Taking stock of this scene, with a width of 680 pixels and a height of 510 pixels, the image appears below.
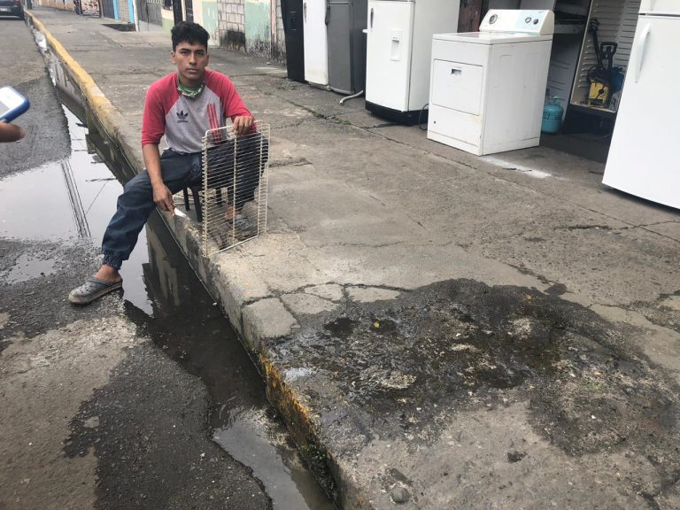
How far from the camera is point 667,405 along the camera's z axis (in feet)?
7.10

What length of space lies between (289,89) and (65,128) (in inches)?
130

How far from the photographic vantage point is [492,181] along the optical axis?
4.79 meters

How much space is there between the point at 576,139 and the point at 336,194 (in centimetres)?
333

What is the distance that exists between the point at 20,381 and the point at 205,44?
6.73ft

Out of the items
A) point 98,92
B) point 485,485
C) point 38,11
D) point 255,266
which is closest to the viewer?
point 485,485

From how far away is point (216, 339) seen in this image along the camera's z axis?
9.98 ft

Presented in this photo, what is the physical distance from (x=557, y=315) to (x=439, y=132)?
353 centimetres

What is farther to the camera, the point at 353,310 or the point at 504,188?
the point at 504,188

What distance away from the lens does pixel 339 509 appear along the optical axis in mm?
1985

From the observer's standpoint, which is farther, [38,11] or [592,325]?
[38,11]

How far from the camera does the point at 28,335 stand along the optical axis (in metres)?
2.99

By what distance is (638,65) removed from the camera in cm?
407

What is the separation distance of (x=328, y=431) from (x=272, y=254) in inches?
58.2

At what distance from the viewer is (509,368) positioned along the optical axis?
239 centimetres

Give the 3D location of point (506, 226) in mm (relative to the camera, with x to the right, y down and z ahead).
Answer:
(1142, -197, 3875)

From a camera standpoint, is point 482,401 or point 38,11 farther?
point 38,11

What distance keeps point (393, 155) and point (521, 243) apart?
2.23 m

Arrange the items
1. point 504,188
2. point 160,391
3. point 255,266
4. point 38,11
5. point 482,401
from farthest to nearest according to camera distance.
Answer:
1. point 38,11
2. point 504,188
3. point 255,266
4. point 160,391
5. point 482,401

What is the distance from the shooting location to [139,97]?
774 cm

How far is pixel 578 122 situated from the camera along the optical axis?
21.1ft

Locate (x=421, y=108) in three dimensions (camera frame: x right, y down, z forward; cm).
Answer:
(94, -169, 652)

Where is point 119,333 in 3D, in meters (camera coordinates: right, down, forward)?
(-1.19, 0.42, 3.05)
